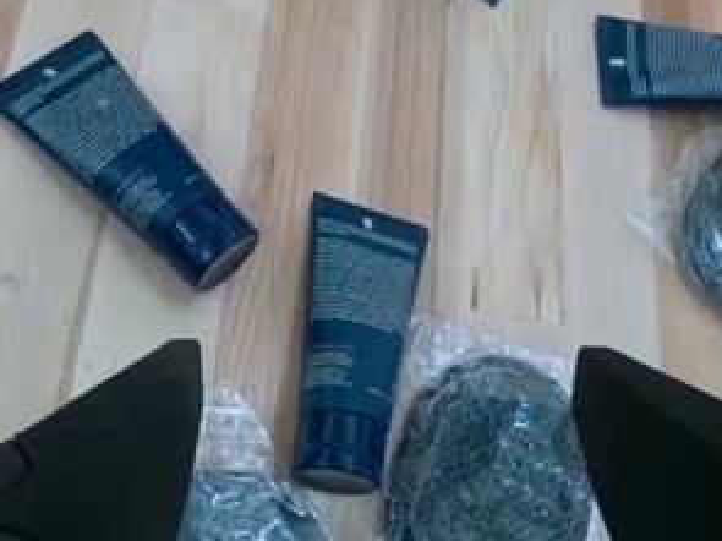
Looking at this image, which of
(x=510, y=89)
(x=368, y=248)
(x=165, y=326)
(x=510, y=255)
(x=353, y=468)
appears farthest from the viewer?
(x=510, y=89)

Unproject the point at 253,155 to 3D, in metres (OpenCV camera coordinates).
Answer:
(-0.040, -0.043, 0.291)

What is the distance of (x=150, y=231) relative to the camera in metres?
0.25

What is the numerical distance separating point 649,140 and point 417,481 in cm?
18.9

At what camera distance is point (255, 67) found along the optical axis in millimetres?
302

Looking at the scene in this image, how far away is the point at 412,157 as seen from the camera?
313 millimetres

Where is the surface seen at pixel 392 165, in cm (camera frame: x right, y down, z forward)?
(1.2, -4.1, 31.0)

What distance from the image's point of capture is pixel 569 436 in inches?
11.45

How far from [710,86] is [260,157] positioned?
205mm

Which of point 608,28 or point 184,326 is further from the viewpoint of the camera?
point 608,28

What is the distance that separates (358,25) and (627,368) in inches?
9.97

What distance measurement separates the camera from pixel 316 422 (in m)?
0.25

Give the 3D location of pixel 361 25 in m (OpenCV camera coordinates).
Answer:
(0.000, -0.101, 0.324)

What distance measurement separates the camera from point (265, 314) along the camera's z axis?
0.902 ft

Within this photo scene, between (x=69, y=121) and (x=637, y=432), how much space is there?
22.1cm

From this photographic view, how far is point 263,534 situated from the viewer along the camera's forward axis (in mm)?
245

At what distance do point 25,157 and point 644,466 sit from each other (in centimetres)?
23.3

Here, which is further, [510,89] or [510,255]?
[510,89]

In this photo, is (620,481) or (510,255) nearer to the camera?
(620,481)

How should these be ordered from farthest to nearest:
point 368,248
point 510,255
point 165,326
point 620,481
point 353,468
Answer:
point 510,255 > point 368,248 > point 165,326 > point 353,468 > point 620,481

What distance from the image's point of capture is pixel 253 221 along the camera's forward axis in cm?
28.4

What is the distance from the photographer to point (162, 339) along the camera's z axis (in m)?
0.26
